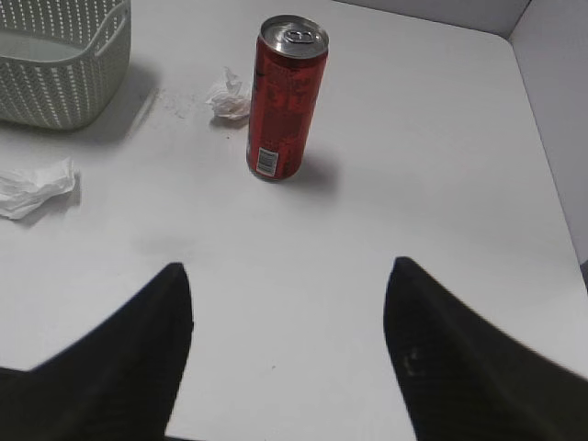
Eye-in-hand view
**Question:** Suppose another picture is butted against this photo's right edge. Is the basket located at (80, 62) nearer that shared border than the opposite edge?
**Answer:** no

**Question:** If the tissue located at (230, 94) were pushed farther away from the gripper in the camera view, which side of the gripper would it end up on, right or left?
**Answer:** left

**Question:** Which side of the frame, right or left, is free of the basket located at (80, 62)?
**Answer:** right

